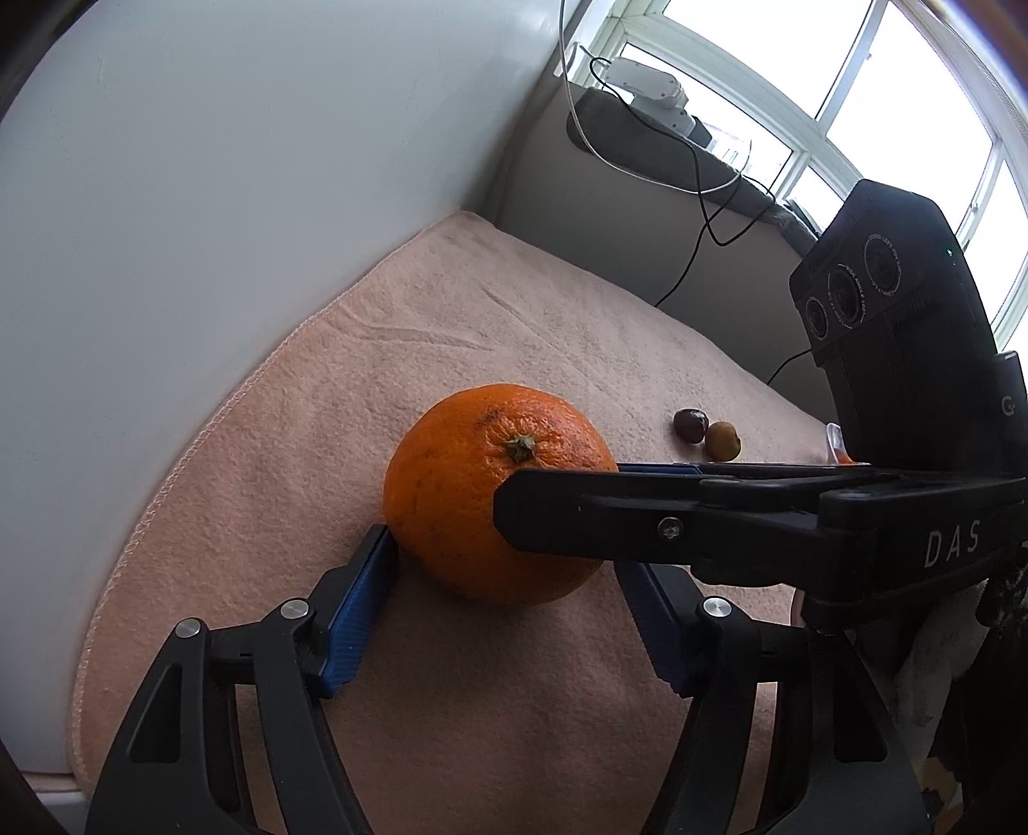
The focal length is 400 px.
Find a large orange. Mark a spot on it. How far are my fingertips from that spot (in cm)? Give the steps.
Where the fingertips would meet: pixel (505, 530), depth: about 13.1 cm
Large orange: pixel (476, 436), depth: about 10.2 cm
Forward = object depth - fingertip depth = 10.2 - 13.1 = -2.9 cm
Right of the fingertips: about -0.7 cm
Down from the fingertips: about -3.2 cm
Straight-line distance = sqrt(forward^2 + right^2 + down^2) = sqrt((-2.9)^2 + (-0.7)^2 + (-3.2)^2) = 4.4 cm
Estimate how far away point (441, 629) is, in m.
0.108
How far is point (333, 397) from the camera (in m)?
0.148
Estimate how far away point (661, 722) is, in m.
0.107
